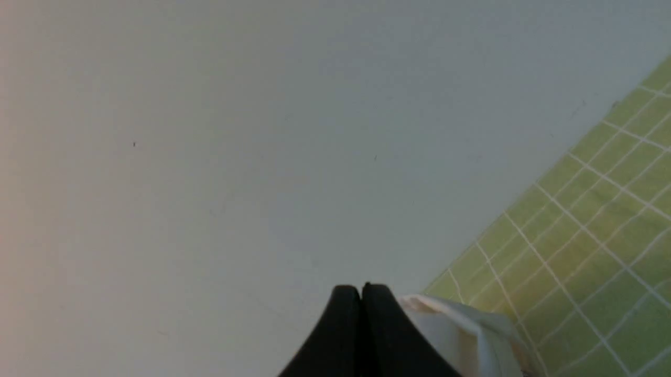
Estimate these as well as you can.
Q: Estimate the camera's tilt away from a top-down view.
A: 81°
